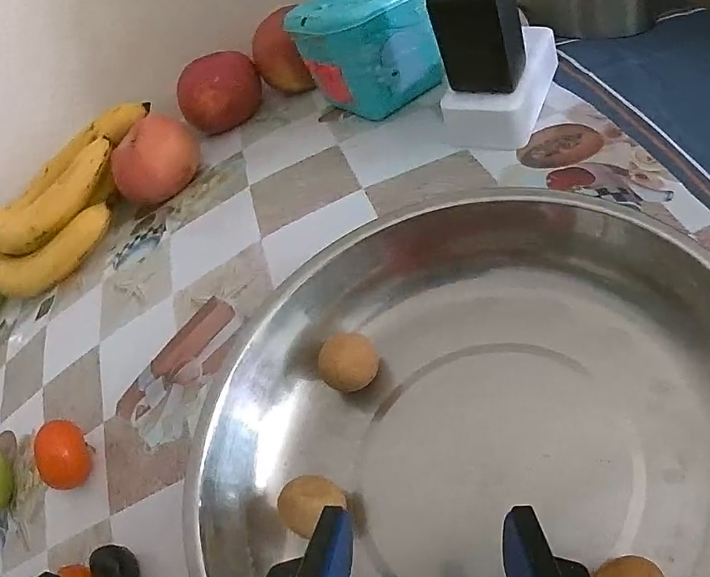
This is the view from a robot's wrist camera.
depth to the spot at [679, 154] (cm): 23.0
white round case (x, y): No white round case visible
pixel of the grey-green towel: Not in this picture
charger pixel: [479, 39]
